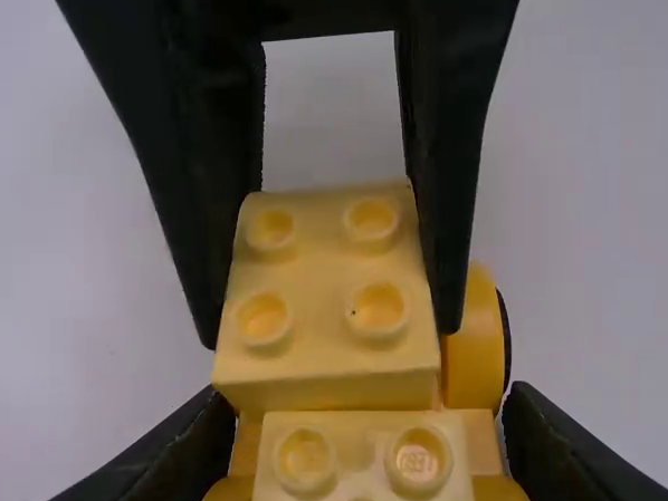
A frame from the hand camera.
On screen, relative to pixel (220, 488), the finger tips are higher.
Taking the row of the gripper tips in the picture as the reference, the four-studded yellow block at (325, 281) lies above it.
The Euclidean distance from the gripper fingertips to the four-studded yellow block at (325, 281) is 0.037 m.
